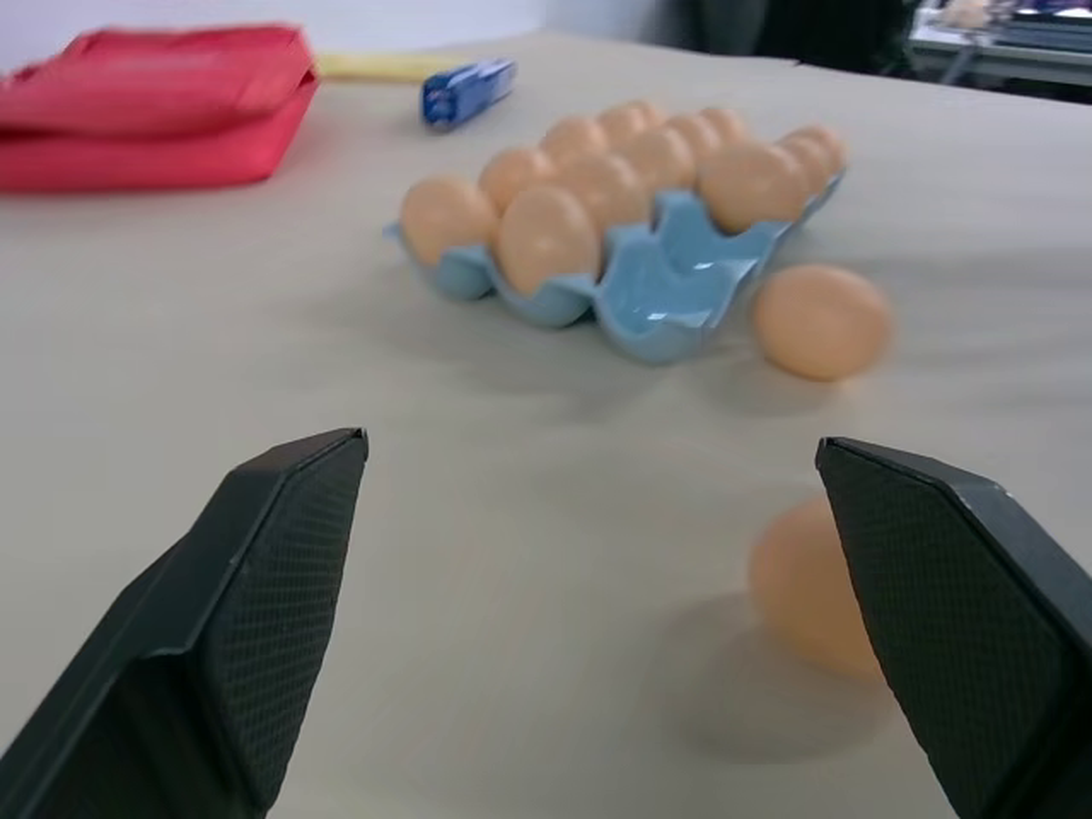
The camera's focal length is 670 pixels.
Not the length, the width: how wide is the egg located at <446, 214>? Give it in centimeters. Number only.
3.7
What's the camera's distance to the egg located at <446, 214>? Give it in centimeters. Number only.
26.2
